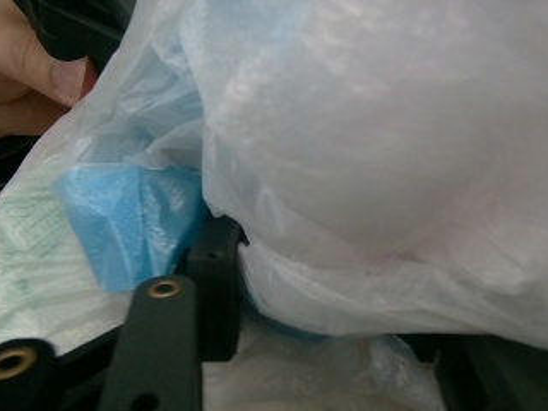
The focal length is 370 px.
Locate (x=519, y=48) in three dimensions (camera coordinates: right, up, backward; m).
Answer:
(0.035, 0.022, -0.052)

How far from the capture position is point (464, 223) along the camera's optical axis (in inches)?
2.32

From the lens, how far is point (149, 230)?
84 mm

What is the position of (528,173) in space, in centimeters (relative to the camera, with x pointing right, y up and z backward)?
(4.0, 0.5, -5.8)

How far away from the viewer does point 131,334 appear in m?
0.059

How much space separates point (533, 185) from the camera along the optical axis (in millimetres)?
58

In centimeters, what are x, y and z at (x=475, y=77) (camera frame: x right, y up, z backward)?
(2.9, 1.9, -5.4)

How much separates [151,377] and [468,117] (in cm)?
6.0

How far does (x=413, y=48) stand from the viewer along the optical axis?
0.182 feet

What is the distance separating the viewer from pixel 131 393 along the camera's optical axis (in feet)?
0.166

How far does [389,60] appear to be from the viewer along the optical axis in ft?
0.187

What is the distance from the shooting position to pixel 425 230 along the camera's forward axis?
2.36 inches

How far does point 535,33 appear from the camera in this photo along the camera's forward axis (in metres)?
0.052

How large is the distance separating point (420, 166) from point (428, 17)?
22mm
